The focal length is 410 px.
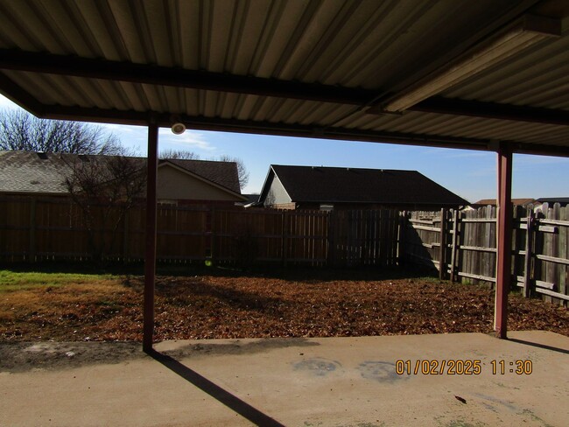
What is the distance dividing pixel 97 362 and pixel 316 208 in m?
24.0

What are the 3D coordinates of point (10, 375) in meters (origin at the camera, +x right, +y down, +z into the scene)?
(-2.74, 1.63, 4.08)

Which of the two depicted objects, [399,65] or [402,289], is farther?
[402,289]

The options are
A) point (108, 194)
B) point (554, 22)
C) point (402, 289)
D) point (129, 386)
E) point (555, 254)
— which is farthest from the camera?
point (108, 194)

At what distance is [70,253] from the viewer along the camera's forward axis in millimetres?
12672

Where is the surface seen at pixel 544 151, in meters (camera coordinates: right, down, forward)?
(3.91, -0.93, 6.14)

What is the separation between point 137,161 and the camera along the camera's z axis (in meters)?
17.1

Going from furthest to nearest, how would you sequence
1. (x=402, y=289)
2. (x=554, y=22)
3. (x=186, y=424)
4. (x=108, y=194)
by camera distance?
(x=108, y=194) → (x=402, y=289) → (x=186, y=424) → (x=554, y=22)

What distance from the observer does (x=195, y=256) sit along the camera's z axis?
13234 mm

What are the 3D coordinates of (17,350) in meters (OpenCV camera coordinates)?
(-3.16, 1.62, 4.82)

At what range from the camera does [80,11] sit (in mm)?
2729

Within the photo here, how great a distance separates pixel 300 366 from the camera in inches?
178

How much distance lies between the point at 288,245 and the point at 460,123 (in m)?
9.09

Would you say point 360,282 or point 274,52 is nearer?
point 274,52

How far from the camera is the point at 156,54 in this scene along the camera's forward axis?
3447mm

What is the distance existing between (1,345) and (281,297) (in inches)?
189

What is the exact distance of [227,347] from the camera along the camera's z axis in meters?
5.09

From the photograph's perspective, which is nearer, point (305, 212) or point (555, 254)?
point (555, 254)

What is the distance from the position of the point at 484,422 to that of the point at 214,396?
2.35 meters

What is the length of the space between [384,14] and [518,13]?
803 millimetres

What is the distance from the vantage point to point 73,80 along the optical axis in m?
3.92

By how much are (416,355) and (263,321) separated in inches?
96.5

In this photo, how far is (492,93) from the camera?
13.8 ft
